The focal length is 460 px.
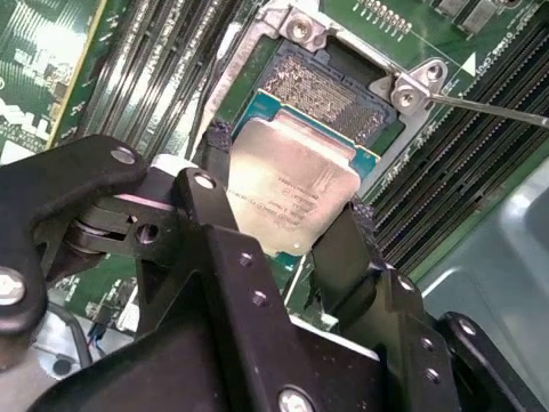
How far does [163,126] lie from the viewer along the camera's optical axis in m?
0.175

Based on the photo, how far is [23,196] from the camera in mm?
75

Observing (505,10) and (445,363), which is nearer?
(445,363)

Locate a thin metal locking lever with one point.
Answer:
(522, 116)

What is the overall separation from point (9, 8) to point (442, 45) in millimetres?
152

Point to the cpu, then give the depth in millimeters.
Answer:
(282, 177), 143 millimeters

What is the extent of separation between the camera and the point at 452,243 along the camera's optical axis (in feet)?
0.684

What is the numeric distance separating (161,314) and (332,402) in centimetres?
3.9

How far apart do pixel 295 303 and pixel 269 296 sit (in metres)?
0.152

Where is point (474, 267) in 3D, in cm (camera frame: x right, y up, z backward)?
(8.5, -2.7, -19.8)

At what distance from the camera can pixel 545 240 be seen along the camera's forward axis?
177mm

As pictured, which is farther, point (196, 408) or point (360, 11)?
point (360, 11)

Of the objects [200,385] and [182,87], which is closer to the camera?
[200,385]

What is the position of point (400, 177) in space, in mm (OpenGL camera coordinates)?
(51, 12, -190)

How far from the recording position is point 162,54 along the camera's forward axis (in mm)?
161

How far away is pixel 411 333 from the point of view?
96mm

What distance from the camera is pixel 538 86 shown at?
0.172 m

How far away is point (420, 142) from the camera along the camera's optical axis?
18.4 centimetres

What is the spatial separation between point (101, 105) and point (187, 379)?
5.25 inches
